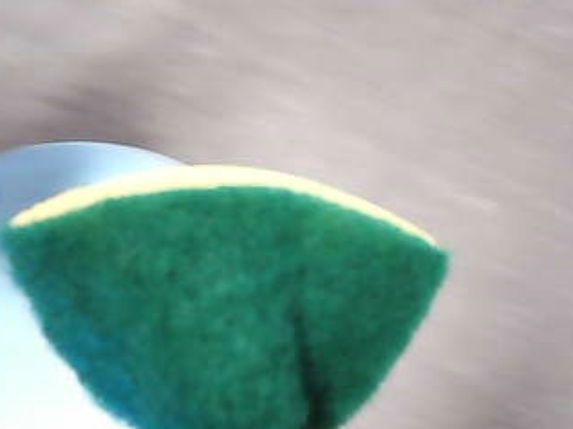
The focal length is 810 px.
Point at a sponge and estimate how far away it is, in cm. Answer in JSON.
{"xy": [230, 308], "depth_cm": 10.6}
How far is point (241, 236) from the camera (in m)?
0.11
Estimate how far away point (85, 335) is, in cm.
11.0
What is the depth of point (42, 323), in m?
0.11
